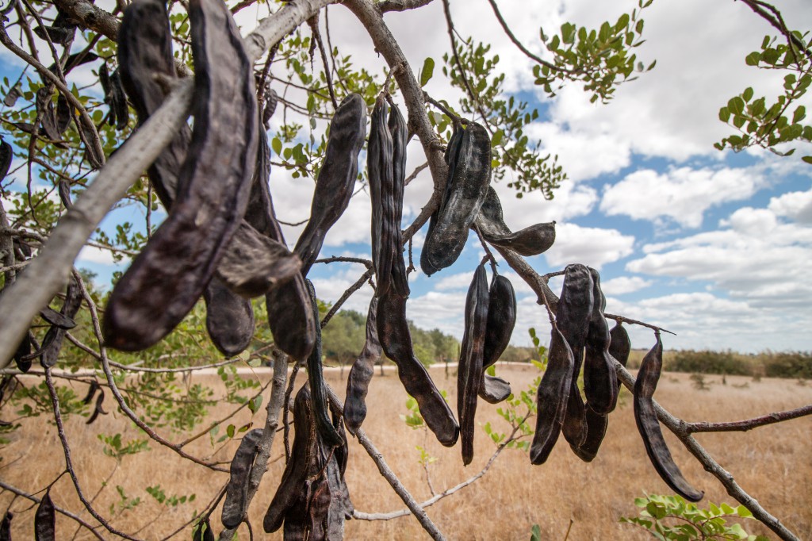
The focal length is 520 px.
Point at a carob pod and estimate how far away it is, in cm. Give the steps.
Position in the image: (472, 359)
Endpoints: (464, 465), (480, 263)
Size in pixels = √((480 - 464)² + (465 - 263)²) = 203 px
True size ≈ 14.5 cm
Distance = focal length · true size / size in pixels = 520 · 14.5 / 203 = 37.1 cm
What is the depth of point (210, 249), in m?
0.202
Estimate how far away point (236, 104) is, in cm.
21.6
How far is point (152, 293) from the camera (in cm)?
19.4
